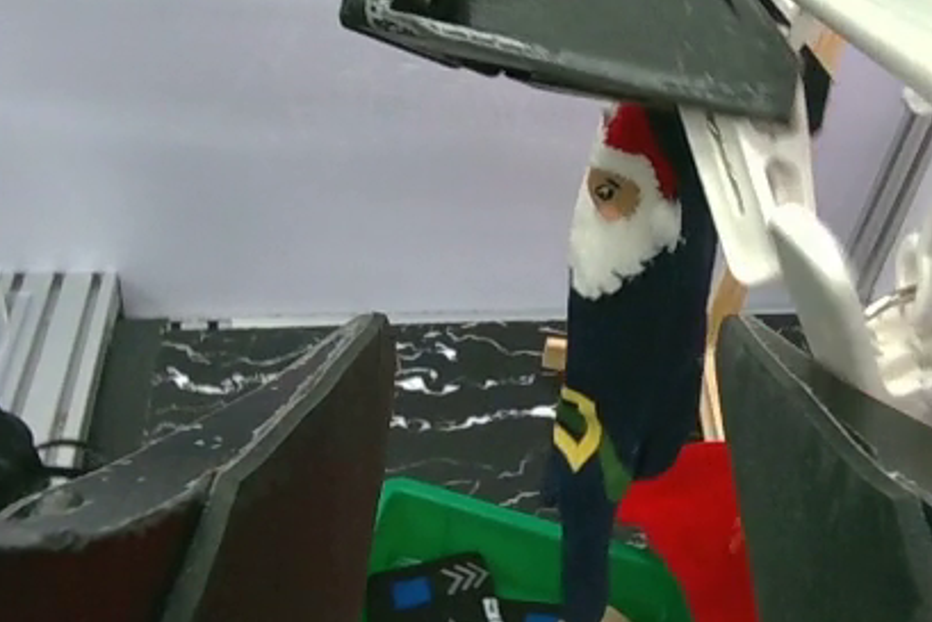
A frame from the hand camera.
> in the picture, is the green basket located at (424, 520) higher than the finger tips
No.
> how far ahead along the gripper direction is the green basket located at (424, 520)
0.132m.
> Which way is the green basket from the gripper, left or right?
Left.
